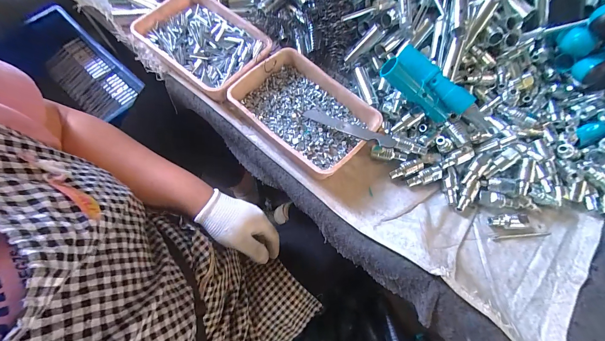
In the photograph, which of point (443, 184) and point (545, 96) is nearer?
point (443, 184)

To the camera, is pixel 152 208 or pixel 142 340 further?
pixel 152 208

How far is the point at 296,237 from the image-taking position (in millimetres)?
489

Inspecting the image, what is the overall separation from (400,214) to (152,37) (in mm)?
488

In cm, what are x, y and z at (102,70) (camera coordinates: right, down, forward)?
(-59.4, -29.7, 81.4)

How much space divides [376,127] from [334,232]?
16.2 cm

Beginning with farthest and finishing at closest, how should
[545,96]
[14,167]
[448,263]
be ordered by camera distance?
[545,96] > [448,263] > [14,167]

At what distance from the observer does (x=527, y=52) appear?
0.445 meters

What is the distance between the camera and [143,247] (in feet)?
0.853

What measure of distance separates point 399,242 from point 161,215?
318 mm

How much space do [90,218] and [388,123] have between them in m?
0.384

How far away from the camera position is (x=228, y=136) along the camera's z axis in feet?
1.450

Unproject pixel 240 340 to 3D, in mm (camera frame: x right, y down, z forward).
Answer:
(-90, 246, 397)

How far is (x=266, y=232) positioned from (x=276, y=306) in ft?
0.411

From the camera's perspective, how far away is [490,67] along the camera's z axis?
444mm

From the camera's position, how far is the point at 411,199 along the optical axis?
39.6 cm

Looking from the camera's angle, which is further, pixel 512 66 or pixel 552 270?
pixel 512 66

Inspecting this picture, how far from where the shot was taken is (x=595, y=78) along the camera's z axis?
0.419 metres

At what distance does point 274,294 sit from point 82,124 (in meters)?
0.353

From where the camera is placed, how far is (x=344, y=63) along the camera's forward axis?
1.507ft

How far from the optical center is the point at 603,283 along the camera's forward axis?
1.218ft

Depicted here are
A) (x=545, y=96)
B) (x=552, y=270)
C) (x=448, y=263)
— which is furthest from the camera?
(x=545, y=96)

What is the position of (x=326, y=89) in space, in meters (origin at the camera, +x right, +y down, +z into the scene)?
(0.039, -0.131, 0.442)
